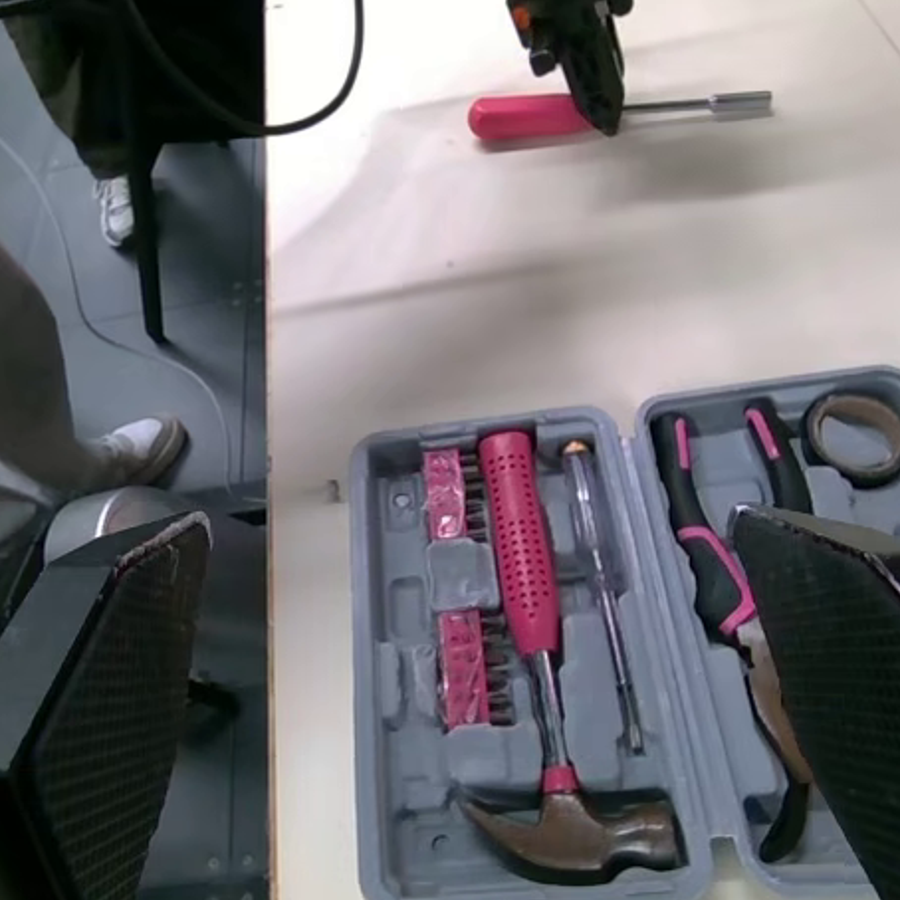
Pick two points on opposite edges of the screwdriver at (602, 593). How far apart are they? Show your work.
Physical size ≈ 13.1 cm
Opposite edges: (572, 443), (636, 754)
Apparent size = √((636 − 572)² + (754 − 443)²) = 318 px
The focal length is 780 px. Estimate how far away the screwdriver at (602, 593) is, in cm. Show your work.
Depth = focal length × physical size ÷ apparent size = 780 × 13.1 ÷ 318 = 32.1 cm
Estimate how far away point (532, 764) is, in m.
0.280
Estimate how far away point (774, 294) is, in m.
0.382
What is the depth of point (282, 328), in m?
0.428
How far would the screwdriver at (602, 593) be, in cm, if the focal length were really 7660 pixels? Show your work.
Depth = focal length × physical size ÷ apparent size = 7660 × 13.1 ÷ 318 = 315.6 cm
